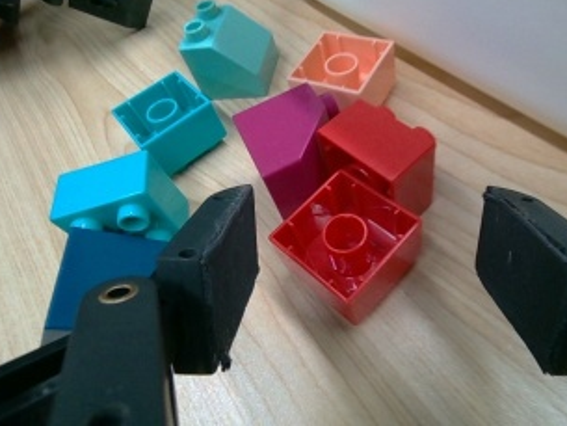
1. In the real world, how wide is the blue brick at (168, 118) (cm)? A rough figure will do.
That'd be about 3cm.
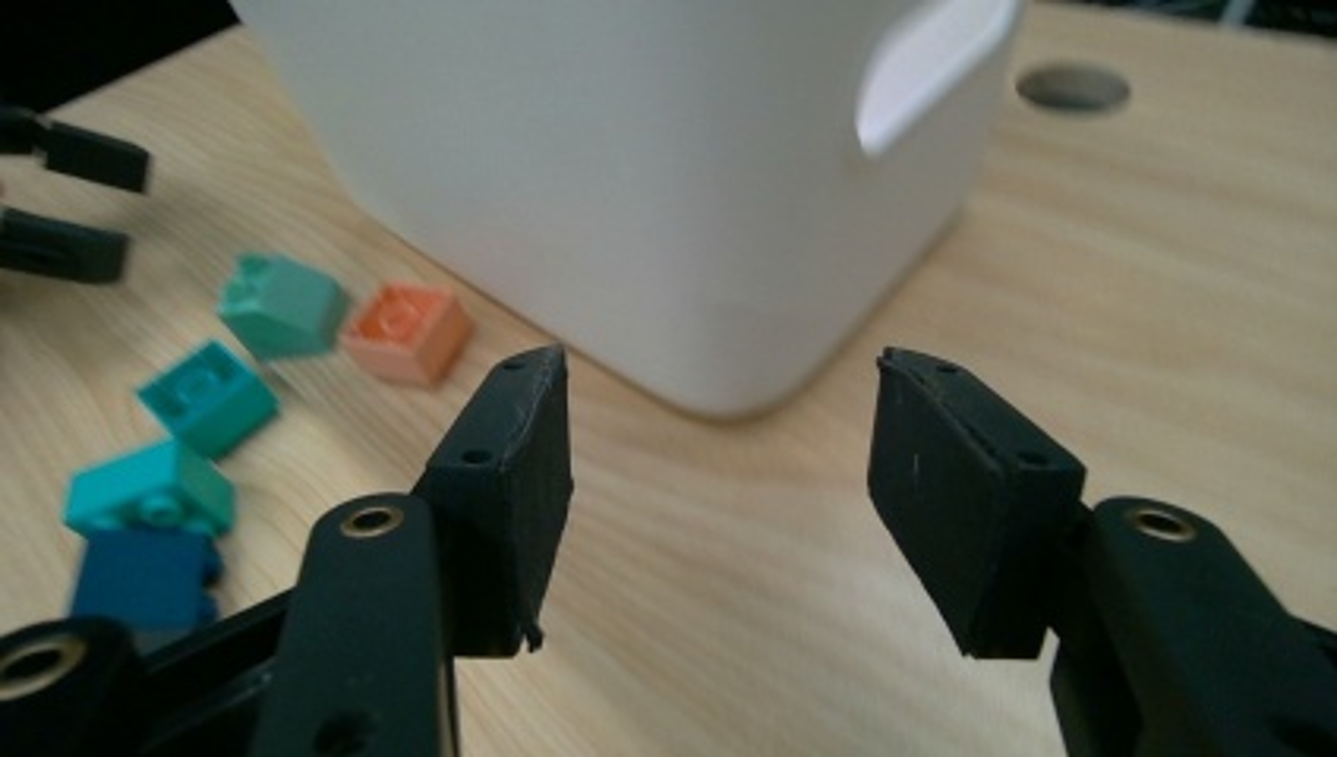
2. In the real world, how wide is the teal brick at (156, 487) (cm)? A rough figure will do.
That'd be about 2cm.
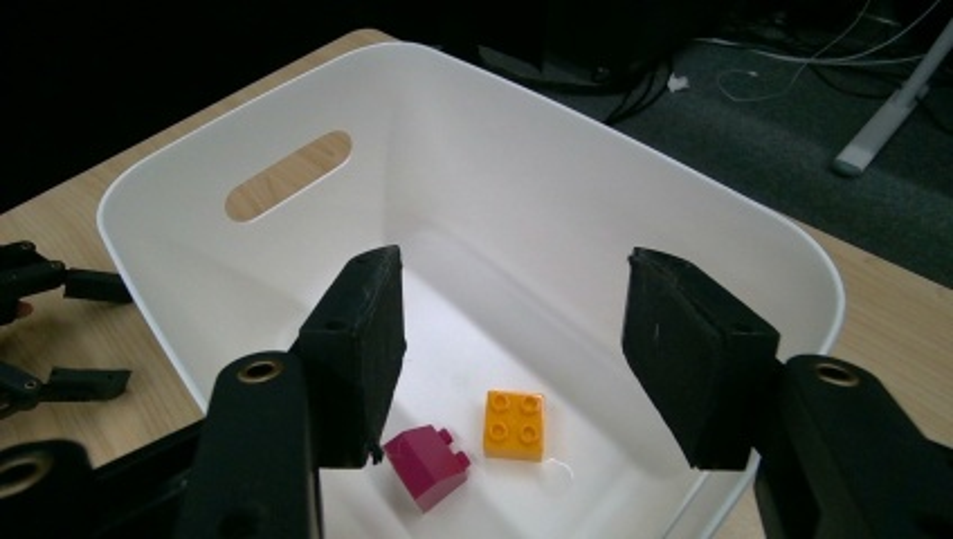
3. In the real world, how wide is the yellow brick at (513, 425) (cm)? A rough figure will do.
That'd be about 3cm.
